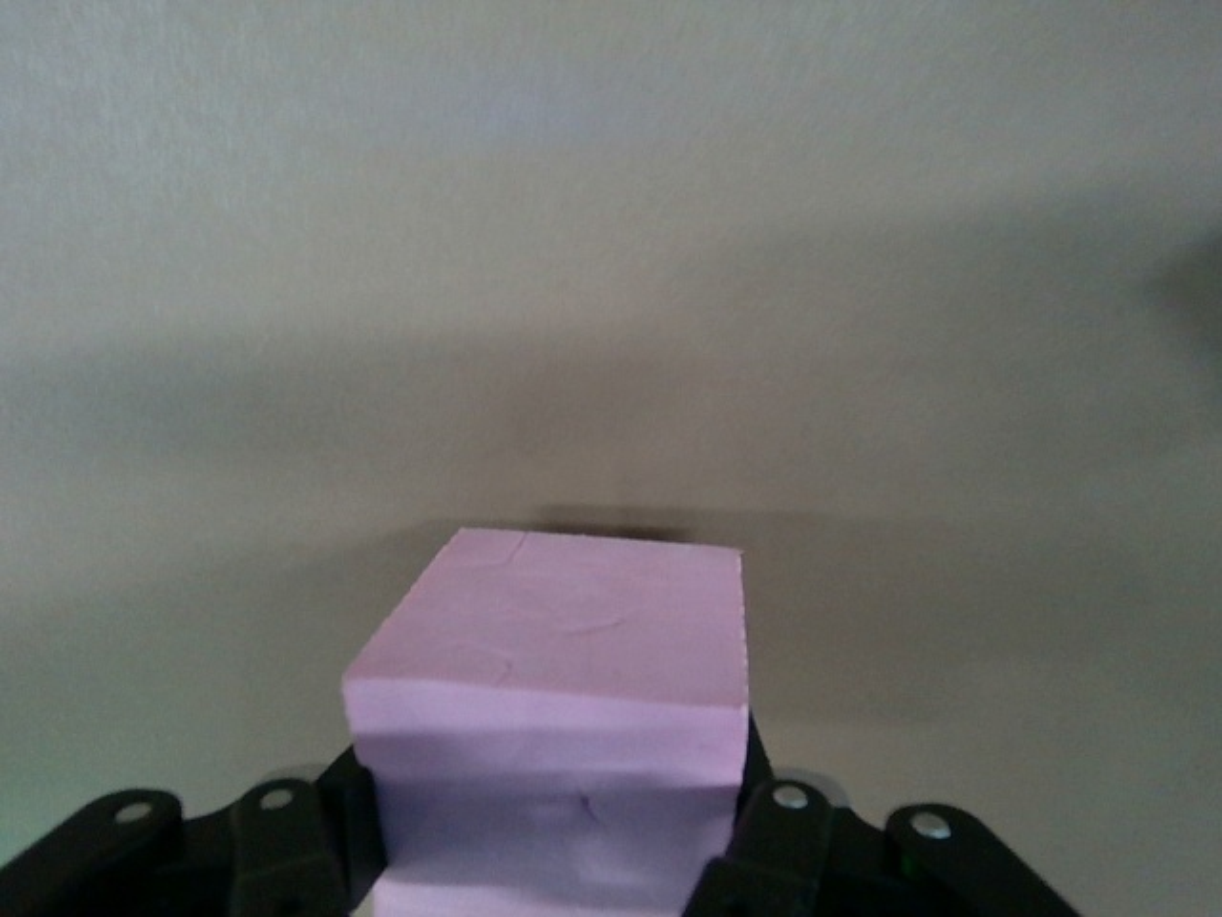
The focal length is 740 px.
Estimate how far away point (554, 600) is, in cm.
13.5
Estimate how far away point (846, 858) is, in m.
0.11
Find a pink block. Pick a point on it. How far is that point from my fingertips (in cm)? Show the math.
Where the fingertips would meet: pixel (570, 746), depth ≈ 16.4 cm
Pink block: pixel (545, 705), depth ≈ 11.0 cm
Ahead = object depth - fingertip depth = 11.0 - 16.4 = -5.4 cm
Right of the fingertips ≈ 0.0 cm
Down from the fingertips ≈ -2.7 cm
Distance = √(ahead² + right² + down²) = √((-5.4)² + 0.0² + (-2.7)²) = 6.0 cm
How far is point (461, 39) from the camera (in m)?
0.15
